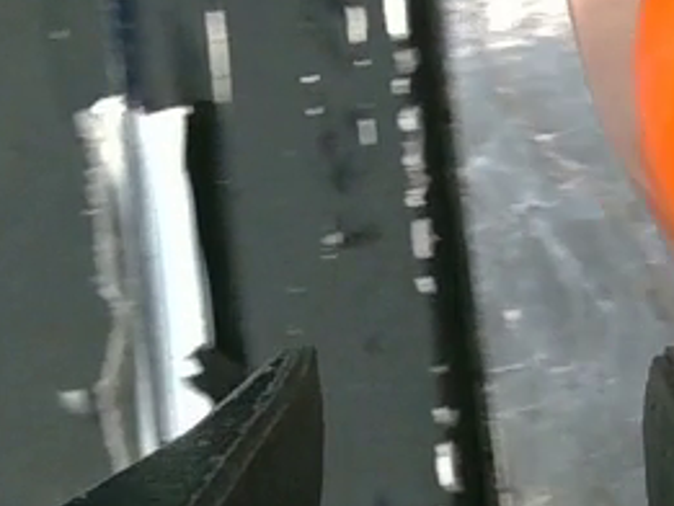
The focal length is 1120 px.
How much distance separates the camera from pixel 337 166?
0.688 ft

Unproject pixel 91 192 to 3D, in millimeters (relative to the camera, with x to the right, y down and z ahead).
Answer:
(-48, -12, 232)

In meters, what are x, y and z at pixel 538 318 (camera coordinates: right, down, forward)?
(0.036, 0.011, 0.193)

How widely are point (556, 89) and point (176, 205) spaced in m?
0.079

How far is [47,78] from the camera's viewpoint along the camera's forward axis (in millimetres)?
236

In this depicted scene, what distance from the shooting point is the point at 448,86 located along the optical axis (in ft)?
0.659

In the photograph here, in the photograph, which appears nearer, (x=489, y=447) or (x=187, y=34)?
(x=489, y=447)

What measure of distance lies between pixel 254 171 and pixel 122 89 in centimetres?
3.3

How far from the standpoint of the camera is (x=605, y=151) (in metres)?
0.187

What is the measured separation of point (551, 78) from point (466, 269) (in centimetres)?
3.7

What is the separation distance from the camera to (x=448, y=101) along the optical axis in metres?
0.201

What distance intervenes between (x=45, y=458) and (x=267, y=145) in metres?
0.080

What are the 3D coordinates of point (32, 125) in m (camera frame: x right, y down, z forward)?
(-0.061, -0.026, 0.238)

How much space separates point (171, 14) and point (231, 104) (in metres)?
0.022

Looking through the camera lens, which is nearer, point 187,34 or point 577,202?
point 577,202

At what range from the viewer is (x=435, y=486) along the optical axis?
0.201 meters

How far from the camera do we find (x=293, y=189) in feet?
0.702

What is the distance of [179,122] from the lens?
224mm

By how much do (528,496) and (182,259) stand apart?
0.081 metres

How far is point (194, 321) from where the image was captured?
0.730 ft
